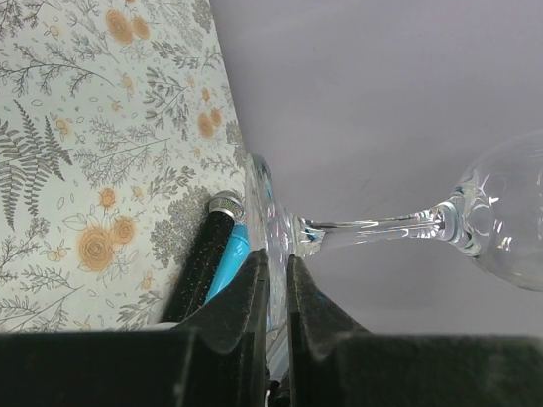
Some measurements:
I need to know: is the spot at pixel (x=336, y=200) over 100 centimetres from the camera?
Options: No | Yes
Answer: No
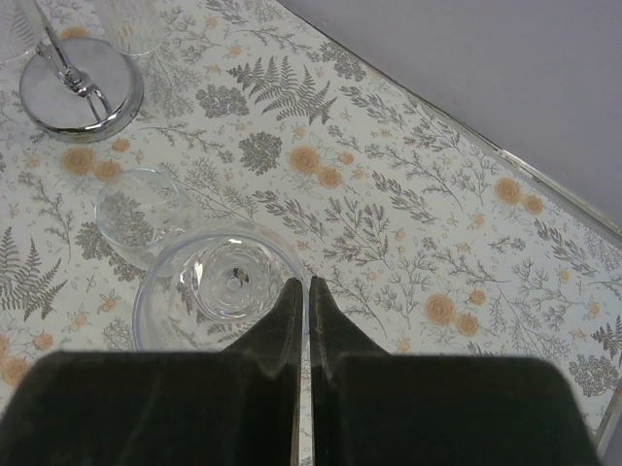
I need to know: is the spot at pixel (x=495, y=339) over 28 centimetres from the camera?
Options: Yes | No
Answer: Yes
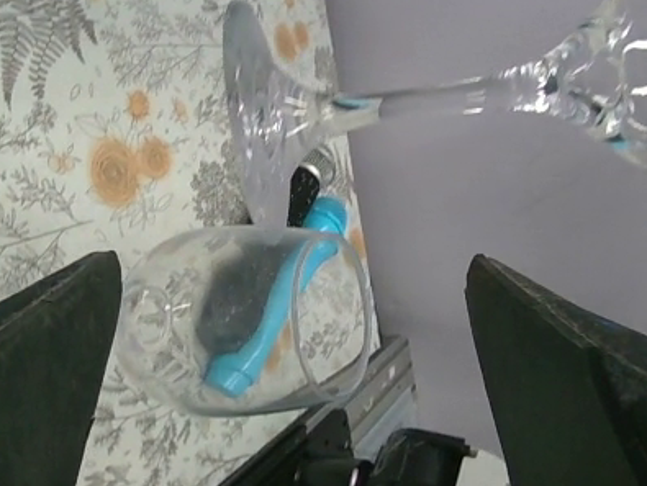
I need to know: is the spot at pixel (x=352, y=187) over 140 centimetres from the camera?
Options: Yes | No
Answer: No
